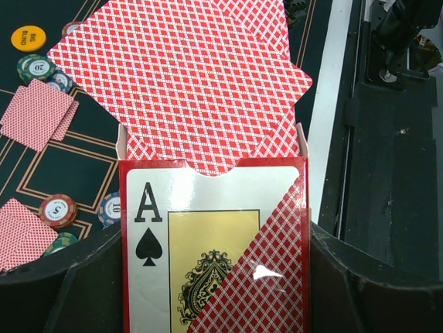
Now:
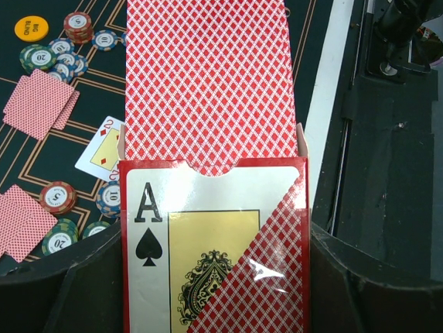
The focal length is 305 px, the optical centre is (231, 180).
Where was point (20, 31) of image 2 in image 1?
[17, 41]
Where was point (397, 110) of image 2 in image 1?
[398, 116]
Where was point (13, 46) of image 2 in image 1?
[10, 56]
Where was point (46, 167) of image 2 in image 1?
[45, 179]
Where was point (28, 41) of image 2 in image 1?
[26, 51]
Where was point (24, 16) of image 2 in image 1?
[21, 26]
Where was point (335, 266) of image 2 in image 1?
on the gripper
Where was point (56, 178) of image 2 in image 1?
[56, 190]
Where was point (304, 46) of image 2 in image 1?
[305, 53]
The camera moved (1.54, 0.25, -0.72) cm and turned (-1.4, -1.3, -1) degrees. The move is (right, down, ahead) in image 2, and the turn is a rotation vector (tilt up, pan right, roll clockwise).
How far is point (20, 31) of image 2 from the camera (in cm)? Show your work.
Match in image 1: (17, 41)
Lens distortion: small
With the camera's turn undone = (17, 41) rotated by (1.4, 1.3, 1) degrees = (27, 30)
Parallax in x = 27 - 20 = 7 px, too small to triangulate
Depth ≈ 46.5 cm
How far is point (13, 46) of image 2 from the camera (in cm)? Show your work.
Match in image 1: (10, 56)
Lens distortion: small
With the camera's turn undone = (10, 56) rotated by (1.4, 1.3, 1) degrees = (20, 46)
Parallax in x = 20 - 13 = 7 px, too small to triangulate
Depth ≈ 45.8 cm
